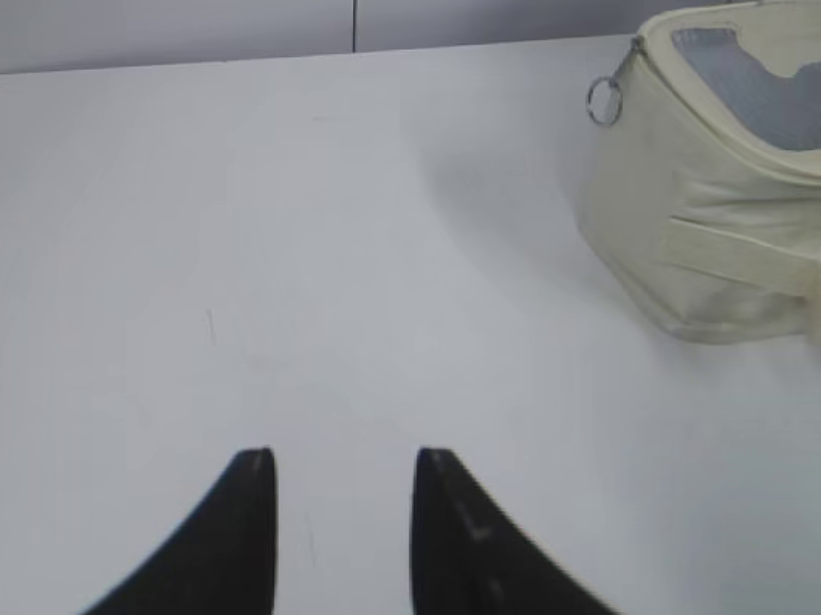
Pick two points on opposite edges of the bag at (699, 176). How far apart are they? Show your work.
Real span ≈ 19.2 cm
Edge pixels: (699, 8), (699, 341)
Span in pixels = 341 - 8 = 333 px
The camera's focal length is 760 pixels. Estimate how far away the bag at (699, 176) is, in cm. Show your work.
Distance from the camera = focal length · real span / span in pixels = 760 · 19.2 / 333 = 43.8 cm
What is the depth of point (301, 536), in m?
0.365
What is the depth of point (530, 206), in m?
0.536
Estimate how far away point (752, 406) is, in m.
0.419
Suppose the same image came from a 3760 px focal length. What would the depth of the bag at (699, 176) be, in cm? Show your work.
Distance from the camera = focal length · real span / span in pixels = 3760 · 19.2 / 333 = 216.8 cm
